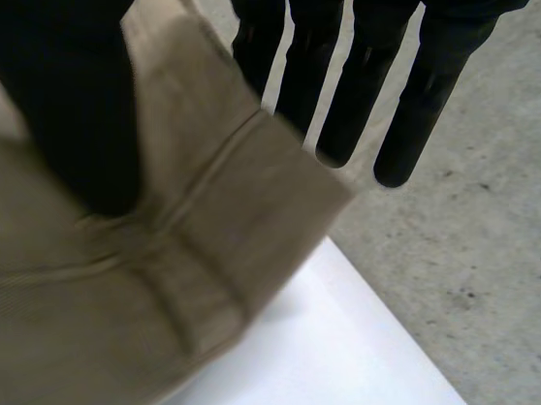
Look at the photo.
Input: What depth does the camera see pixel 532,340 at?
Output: 14.9 inches.
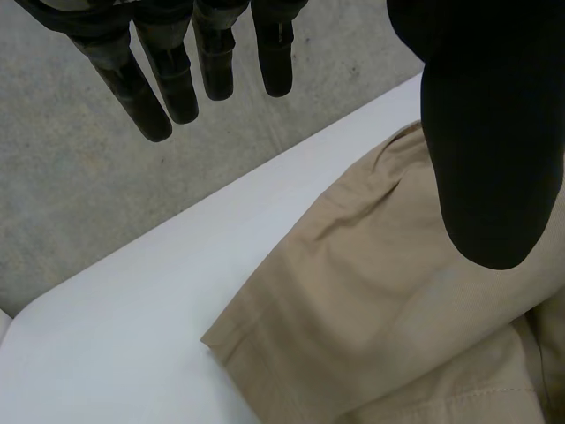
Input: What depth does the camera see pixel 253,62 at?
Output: 24.5 inches.
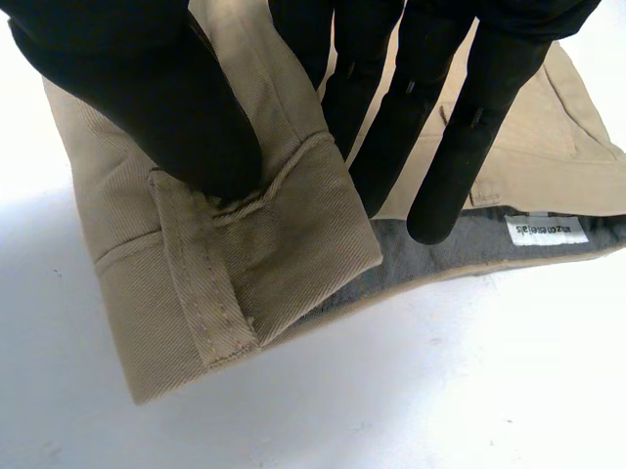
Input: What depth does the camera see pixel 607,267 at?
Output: 9.0 inches.
